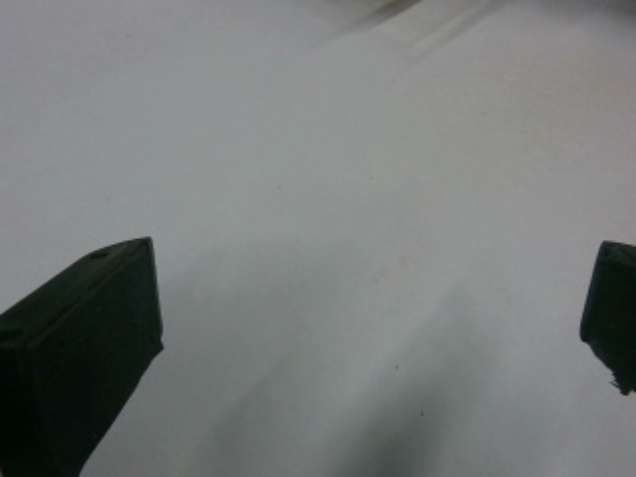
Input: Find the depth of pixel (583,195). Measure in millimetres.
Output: 190 mm
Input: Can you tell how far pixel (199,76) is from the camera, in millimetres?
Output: 214 mm
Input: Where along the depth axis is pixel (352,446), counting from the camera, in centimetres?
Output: 12 cm
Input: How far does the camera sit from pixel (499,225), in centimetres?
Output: 17 cm
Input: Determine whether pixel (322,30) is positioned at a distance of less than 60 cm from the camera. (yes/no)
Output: Yes
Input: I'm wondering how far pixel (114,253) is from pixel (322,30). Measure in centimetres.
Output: 21 cm
